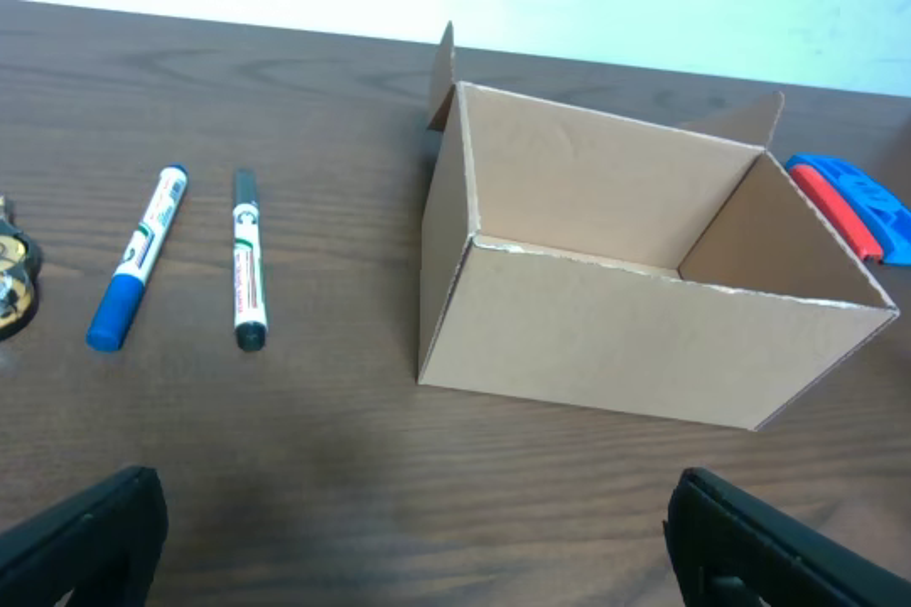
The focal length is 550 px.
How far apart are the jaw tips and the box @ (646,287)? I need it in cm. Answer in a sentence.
Measured at the fingertips, my distance to the box @ (646,287) is 16.4 cm.
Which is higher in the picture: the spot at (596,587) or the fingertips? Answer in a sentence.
In the picture, the fingertips appear higher than the spot at (596,587).
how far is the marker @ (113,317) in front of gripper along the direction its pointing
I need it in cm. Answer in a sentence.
The along-axis distance from the fingertips to the marker @ (113,317) works out to 15.5 cm.
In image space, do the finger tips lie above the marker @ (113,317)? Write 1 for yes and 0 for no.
0.
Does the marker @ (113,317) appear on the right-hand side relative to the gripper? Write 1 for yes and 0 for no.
0
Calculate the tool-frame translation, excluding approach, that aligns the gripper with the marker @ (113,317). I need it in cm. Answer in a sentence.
The sideways and vertical offset from the gripper's axis to the marker @ (113,317) is 13.9 cm to the left and 4.5 cm down.
